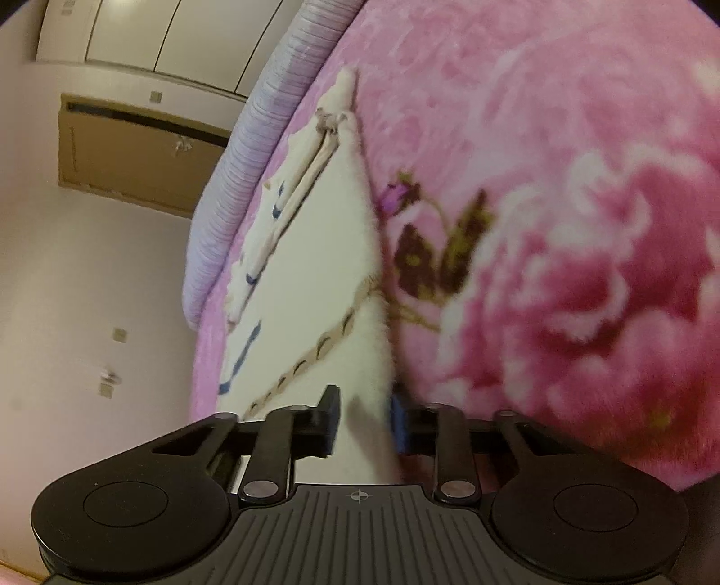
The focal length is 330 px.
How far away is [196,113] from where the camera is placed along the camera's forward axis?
5.469 feet

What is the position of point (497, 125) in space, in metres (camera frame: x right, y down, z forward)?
(0.069, -0.097, 0.142)

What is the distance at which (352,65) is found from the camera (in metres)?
0.422

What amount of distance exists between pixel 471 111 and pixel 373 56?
0.967 ft

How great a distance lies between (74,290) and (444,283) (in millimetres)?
2499

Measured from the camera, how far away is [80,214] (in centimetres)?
182.8

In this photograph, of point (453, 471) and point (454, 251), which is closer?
point (453, 471)

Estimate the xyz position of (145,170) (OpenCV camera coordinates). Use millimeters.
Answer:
(-1515, -1024, 1859)

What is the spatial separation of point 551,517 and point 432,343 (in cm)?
11.4

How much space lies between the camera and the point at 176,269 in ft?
7.187

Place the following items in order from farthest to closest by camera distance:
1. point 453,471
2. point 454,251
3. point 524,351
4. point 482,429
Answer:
point 454,251 > point 524,351 > point 482,429 > point 453,471

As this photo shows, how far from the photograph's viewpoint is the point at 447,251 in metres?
0.160

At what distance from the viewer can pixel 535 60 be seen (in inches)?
4.69

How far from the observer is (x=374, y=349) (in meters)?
0.174

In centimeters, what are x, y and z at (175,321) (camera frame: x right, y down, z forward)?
(-125.2, 3.5, 203.6)

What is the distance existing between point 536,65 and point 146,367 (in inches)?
89.31

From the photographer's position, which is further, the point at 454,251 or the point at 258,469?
the point at 454,251

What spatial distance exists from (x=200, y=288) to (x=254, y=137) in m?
0.690

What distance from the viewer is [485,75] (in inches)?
6.07

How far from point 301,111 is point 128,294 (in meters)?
1.954

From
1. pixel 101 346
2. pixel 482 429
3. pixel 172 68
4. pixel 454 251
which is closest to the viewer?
pixel 482 429

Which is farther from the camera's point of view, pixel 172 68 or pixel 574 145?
pixel 172 68

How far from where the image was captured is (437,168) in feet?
0.592
